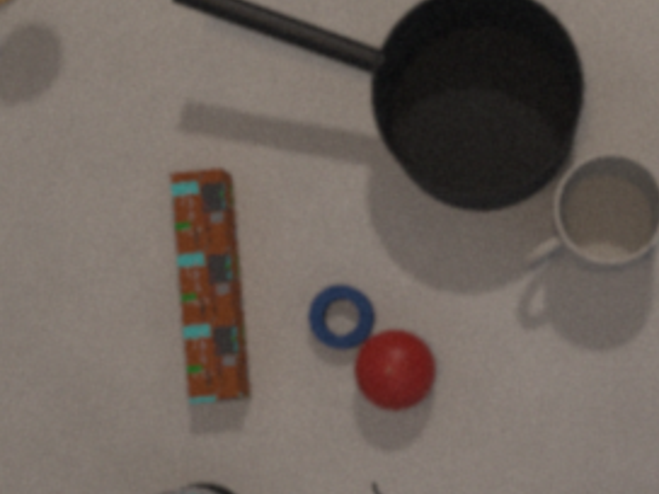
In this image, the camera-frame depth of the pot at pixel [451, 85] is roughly 977mm.
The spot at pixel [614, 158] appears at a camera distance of 872mm.
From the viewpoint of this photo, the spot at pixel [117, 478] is 994mm away.
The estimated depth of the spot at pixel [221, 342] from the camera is 953mm.
